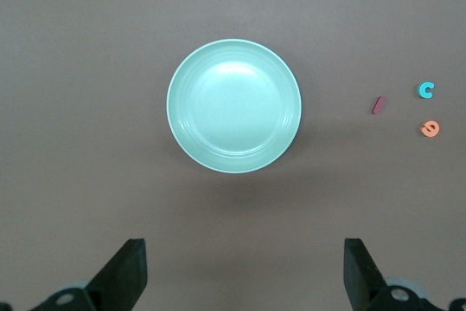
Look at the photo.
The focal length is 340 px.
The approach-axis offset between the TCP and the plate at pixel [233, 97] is 0.35 m.
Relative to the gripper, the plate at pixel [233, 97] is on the left.
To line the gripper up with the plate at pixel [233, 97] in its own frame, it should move 0.04 m to the left and 0.06 m up.
